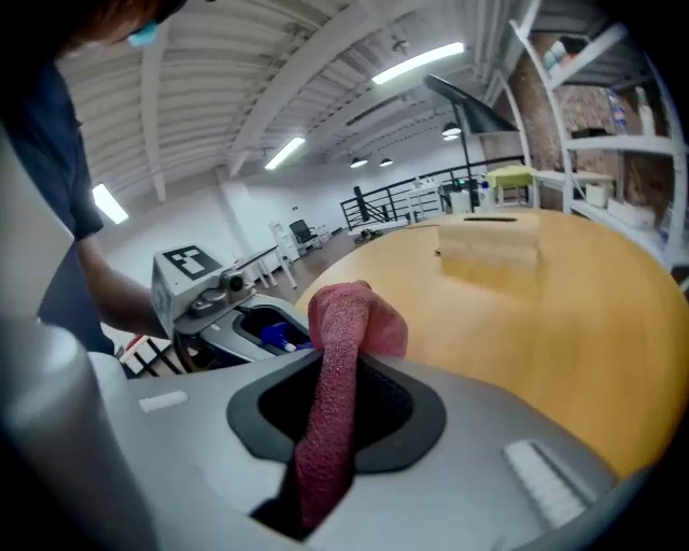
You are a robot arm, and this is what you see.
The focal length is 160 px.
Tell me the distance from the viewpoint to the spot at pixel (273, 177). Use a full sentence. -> The spot at pixel (273, 177) sits 3.76 metres from the camera.
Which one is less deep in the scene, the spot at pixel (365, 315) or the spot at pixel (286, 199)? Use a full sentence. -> For the spot at pixel (365, 315) versus the spot at pixel (286, 199), closer to the camera is the spot at pixel (365, 315).
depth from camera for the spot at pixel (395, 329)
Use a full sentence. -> The z-distance from the camera to the spot at pixel (395, 329) is 0.12 metres.
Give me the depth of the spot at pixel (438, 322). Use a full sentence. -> The spot at pixel (438, 322) has a depth from the camera of 0.23 metres.
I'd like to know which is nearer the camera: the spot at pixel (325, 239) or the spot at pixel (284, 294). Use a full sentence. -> Of the two, the spot at pixel (325, 239) and the spot at pixel (284, 294), the one nearest the camera is the spot at pixel (284, 294).
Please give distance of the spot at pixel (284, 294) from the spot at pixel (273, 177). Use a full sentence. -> Taking depth into account, the spot at pixel (284, 294) and the spot at pixel (273, 177) are 3.25 metres apart.
